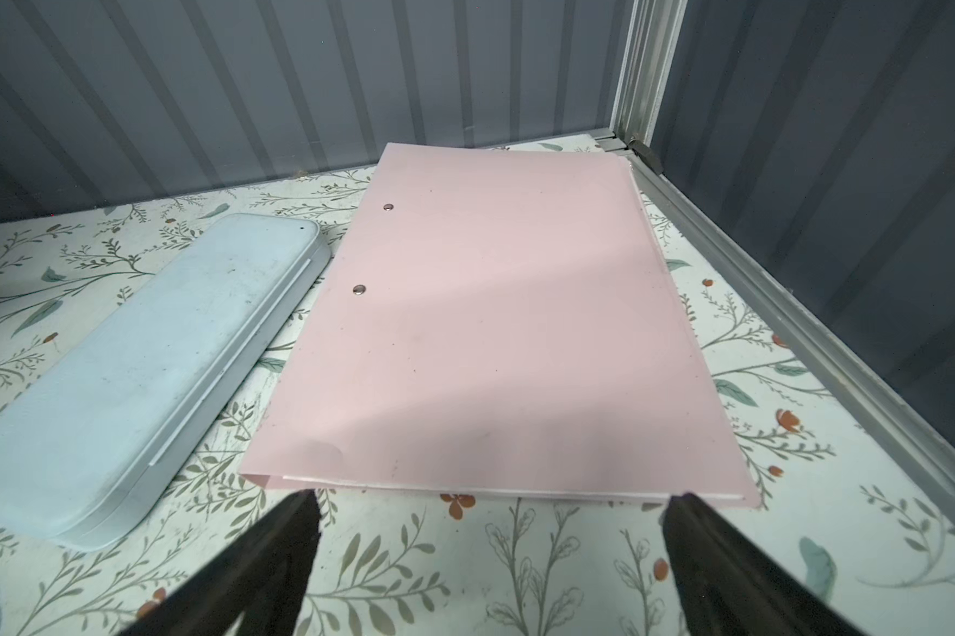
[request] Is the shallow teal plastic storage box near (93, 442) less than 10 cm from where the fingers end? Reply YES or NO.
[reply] NO
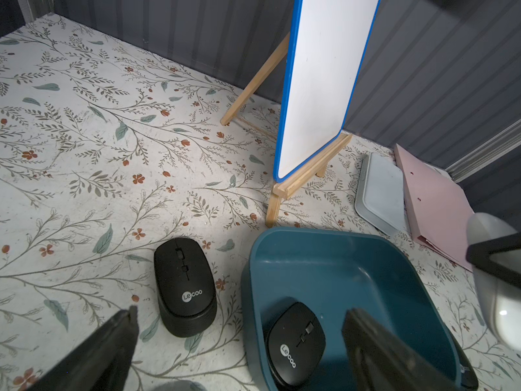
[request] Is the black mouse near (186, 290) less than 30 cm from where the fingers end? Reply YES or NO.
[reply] YES
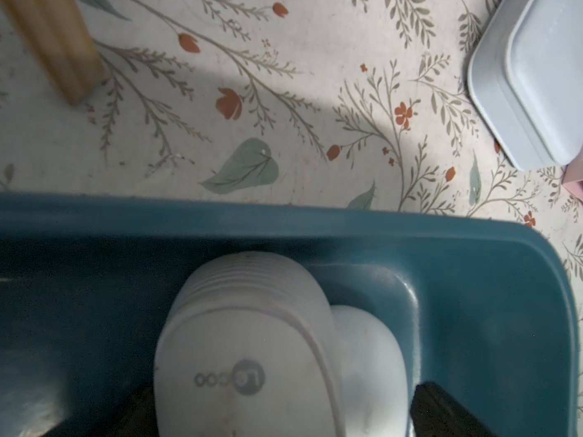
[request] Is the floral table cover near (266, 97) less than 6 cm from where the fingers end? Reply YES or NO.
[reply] NO
